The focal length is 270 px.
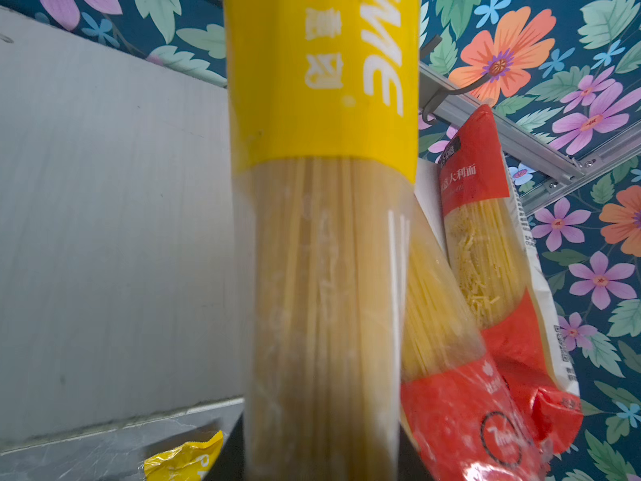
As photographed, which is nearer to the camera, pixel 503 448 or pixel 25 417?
pixel 25 417

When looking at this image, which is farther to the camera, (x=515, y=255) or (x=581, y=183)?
(x=581, y=183)

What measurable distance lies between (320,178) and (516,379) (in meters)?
0.20

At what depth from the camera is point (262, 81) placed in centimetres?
6.6

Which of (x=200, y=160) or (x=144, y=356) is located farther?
(x=200, y=160)

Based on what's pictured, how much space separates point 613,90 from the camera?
39.0 centimetres

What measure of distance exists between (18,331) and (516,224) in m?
0.30

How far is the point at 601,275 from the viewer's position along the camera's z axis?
49.6 centimetres

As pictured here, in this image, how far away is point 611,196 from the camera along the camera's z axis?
49.3 cm

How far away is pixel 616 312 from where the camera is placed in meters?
0.47

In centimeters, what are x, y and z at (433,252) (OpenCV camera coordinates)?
(7.8, 0.8, 18.5)

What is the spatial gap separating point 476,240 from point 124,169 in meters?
0.26

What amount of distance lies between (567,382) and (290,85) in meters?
0.23

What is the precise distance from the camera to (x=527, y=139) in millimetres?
414

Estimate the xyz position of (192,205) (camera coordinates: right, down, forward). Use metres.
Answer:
(-0.071, -0.018, 0.149)

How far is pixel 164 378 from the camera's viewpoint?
10.8 centimetres

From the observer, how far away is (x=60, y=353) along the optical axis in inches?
3.81
